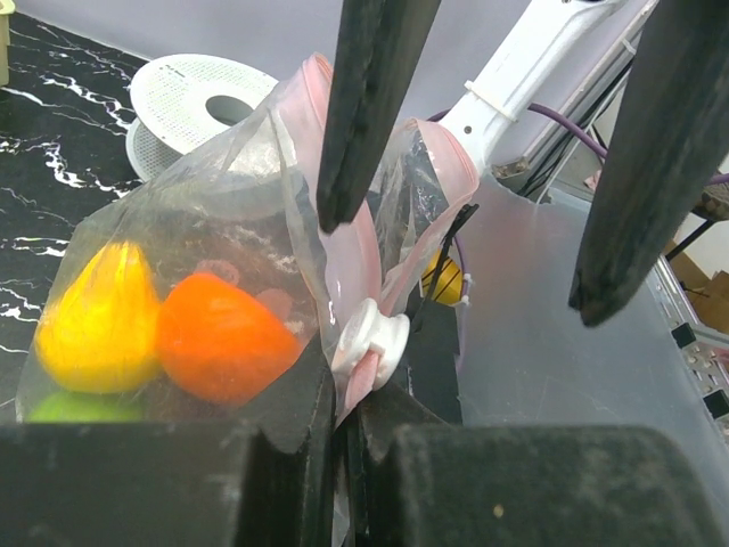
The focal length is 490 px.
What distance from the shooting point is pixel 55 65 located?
0.55 m

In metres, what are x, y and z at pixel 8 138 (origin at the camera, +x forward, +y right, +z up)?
(0.455, -0.341, 0.130)

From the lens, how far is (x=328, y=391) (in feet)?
0.30

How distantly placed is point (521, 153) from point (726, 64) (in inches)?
30.81

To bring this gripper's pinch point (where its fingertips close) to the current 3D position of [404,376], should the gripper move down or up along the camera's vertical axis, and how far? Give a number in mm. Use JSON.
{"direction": "down", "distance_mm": 80}

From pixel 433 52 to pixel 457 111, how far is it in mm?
278

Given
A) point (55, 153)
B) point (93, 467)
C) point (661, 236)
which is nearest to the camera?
point (93, 467)

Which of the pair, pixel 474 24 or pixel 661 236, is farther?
pixel 474 24

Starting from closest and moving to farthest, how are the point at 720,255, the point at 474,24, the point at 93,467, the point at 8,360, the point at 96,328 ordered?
1. the point at 93,467
2. the point at 96,328
3. the point at 8,360
4. the point at 474,24
5. the point at 720,255

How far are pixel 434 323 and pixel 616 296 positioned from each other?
0.47m

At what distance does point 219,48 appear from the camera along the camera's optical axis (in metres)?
0.68

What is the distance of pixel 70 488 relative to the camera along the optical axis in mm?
30

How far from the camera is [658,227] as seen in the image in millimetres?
71

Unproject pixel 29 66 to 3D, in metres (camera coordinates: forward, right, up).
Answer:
(0.527, -0.371, 0.229)

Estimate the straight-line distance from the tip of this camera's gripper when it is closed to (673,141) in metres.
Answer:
0.10

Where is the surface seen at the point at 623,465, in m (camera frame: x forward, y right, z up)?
(0.032, 0.017, -0.012)

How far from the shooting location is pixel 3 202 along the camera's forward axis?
1.354 ft

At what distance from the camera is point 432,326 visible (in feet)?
1.75

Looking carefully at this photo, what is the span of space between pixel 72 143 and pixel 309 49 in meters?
0.34

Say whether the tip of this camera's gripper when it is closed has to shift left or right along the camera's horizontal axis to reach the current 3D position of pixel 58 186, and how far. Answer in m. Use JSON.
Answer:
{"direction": "left", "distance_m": 0.277}

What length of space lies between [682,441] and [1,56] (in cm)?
85.6

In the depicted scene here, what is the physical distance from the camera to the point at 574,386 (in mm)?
572

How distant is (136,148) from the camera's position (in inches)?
20.05

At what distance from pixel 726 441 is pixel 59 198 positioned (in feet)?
2.66

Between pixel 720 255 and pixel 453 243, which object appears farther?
pixel 720 255

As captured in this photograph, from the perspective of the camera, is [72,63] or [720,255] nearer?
[72,63]

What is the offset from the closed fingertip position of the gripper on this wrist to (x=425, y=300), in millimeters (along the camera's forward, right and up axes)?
(398, 75, -10)
